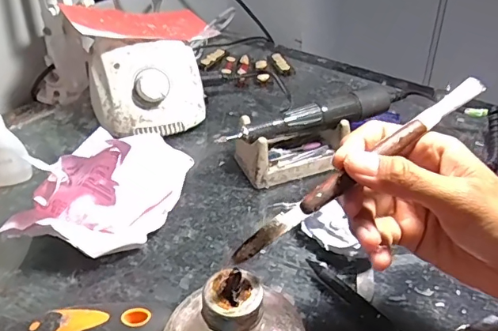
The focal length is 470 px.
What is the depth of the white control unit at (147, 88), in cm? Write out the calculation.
Edge pixels: (89, 88), (203, 88)
Physical size ~ 11.5 cm
Size in pixels = 203 - 89 = 114 px
Depth = focal length * physical size / size in pixels = 470 * 11.5 / 114 = 47.4 cm
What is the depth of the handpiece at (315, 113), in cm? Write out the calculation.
Edge pixels: (217, 142), (389, 92)
Physical size ~ 16.2 cm
Size in pixels = sqrt((389 - 217)**2 + (142 - 92)**2) = 179 px
Depth = focal length * physical size / size in pixels = 470 * 16.2 / 179 = 42.5 cm
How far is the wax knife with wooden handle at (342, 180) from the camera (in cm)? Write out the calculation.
Edge pixels: (230, 261), (480, 82)
Physical size ~ 16.0 cm
Size in pixels = sqrt((480 - 230)**2 + (261 - 82)**2) = 307 px
Depth = focal length * physical size / size in pixels = 470 * 16.0 / 307 = 24.5 cm
